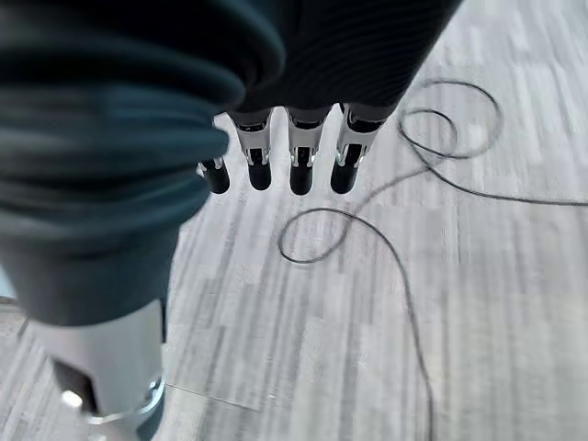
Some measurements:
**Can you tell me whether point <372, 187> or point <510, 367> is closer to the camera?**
point <510, 367>

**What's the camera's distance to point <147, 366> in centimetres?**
approximately 6.5 cm

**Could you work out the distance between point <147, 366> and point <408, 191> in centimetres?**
approximately 62.5 cm

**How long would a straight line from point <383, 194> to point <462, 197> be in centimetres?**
approximately 14.8 cm

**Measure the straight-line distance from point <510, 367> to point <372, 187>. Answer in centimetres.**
approximately 39.5 cm

